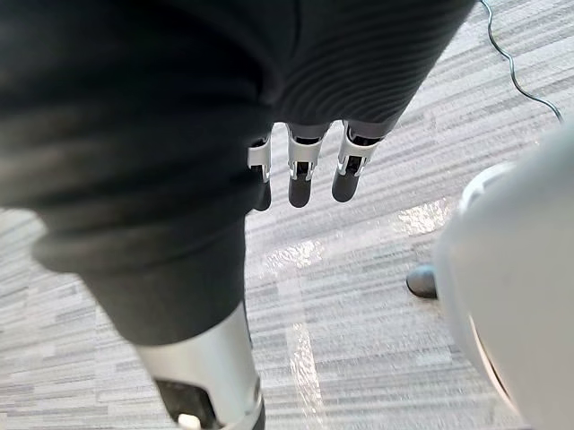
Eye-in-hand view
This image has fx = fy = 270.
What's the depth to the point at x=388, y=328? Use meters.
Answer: Close to 0.536 m.
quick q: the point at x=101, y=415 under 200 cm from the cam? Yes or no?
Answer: yes
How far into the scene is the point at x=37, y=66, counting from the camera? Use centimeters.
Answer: I'd estimate 3.8 cm.
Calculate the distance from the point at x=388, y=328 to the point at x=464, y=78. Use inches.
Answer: About 21.4 in, straight-line.
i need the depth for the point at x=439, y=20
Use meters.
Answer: Depth: 0.060 m.
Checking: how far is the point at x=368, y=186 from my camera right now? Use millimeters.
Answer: Looks like 608 mm.
